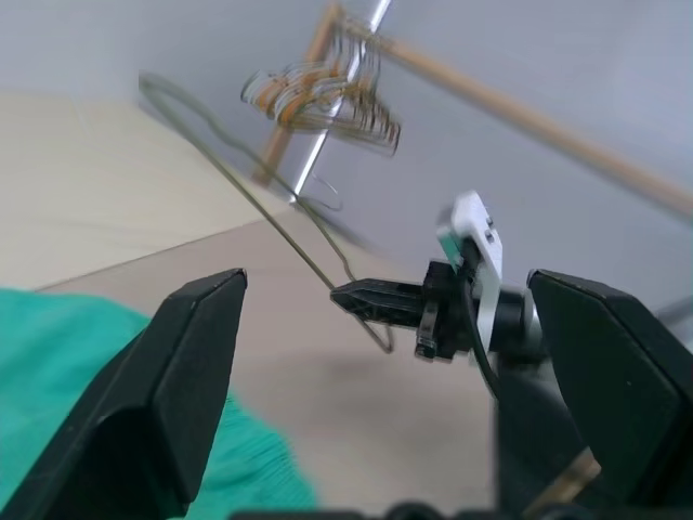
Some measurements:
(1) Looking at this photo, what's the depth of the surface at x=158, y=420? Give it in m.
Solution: 0.061
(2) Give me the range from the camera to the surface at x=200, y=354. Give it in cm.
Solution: 7.5
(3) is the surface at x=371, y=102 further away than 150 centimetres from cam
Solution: No
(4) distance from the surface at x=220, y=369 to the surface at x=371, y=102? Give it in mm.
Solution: 764
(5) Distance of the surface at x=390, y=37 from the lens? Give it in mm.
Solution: 711
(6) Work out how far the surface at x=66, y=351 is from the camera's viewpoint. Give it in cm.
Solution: 26.2
